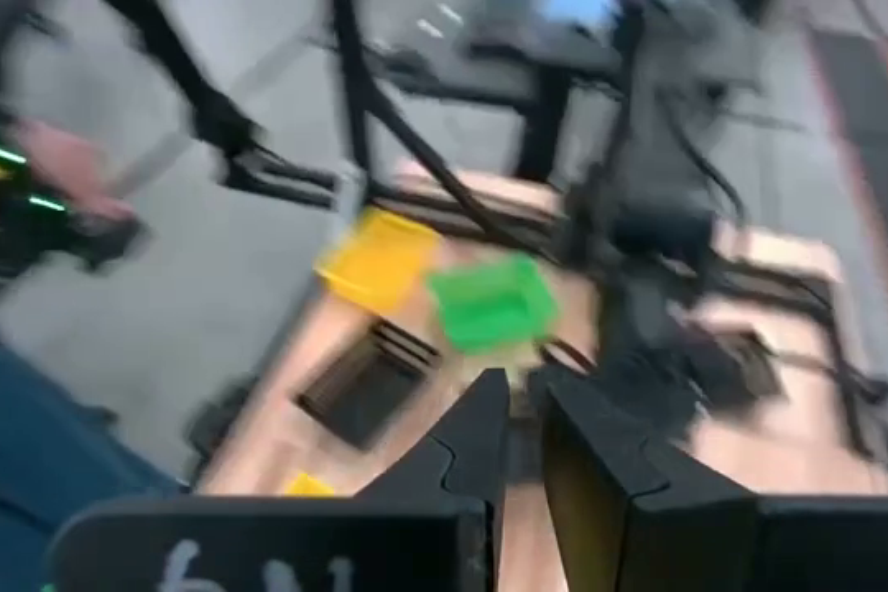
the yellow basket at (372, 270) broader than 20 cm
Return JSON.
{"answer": false}
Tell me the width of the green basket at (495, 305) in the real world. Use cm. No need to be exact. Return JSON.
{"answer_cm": 16}
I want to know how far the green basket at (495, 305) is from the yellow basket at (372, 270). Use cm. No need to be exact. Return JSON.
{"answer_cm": 19}
